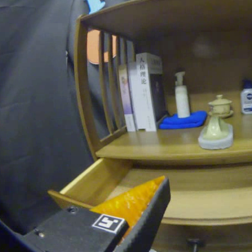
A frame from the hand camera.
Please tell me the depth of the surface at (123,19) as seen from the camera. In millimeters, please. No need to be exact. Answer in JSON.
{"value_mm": 409}

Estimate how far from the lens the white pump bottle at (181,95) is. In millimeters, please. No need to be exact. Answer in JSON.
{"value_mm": 595}

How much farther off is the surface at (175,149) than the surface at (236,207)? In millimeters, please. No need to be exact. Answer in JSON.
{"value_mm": 117}

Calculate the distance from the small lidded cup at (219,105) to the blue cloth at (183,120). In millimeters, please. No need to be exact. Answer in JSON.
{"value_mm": 135}

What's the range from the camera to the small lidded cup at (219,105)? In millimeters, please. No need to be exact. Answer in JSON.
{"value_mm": 513}

